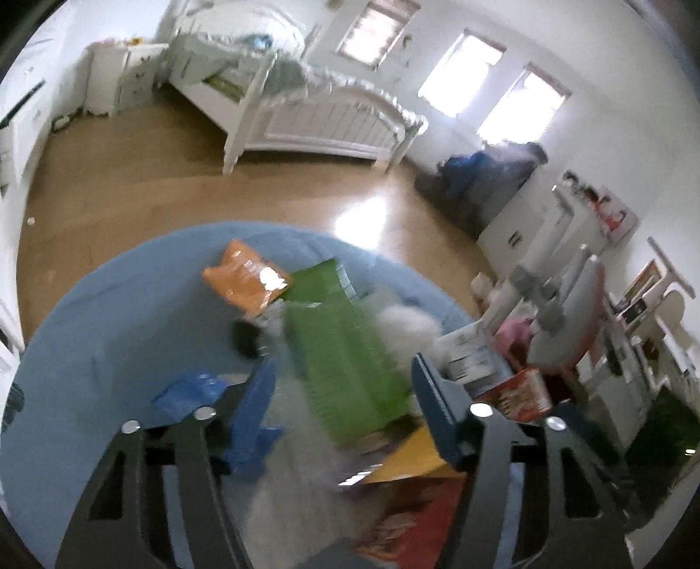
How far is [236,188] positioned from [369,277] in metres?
1.209

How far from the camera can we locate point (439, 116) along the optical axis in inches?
108.93

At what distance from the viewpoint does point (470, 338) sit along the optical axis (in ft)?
0.671

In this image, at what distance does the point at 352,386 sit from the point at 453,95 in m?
3.798

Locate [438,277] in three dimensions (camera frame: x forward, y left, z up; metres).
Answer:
(1.626, -0.591, 0.095)

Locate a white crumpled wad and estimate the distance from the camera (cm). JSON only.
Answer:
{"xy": [407, 324], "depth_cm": 20.3}

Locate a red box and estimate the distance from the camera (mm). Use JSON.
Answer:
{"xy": [516, 394], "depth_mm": 195}

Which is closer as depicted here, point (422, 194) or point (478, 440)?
point (478, 440)

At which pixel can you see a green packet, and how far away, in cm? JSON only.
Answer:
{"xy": [341, 359], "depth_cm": 19.2}

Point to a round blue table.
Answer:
[110, 333]

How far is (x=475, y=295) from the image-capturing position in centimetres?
169.6

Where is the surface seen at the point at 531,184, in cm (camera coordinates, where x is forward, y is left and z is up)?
(195.2, -176.9, 102.2)

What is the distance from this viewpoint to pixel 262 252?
23.7 centimetres

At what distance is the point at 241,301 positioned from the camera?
0.180 meters

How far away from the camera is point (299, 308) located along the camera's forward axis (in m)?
0.211

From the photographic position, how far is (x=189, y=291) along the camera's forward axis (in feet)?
0.591

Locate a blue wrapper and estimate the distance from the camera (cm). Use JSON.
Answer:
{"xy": [188, 392], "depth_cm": 13.0}

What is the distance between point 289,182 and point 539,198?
2.112 m

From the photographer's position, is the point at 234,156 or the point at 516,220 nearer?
the point at 234,156

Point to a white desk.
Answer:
[656, 333]

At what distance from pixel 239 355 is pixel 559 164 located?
328.6 cm

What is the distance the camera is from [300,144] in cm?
150.6

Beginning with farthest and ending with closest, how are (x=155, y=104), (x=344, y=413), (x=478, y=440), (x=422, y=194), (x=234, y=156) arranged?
(x=422, y=194) > (x=155, y=104) > (x=234, y=156) > (x=344, y=413) > (x=478, y=440)
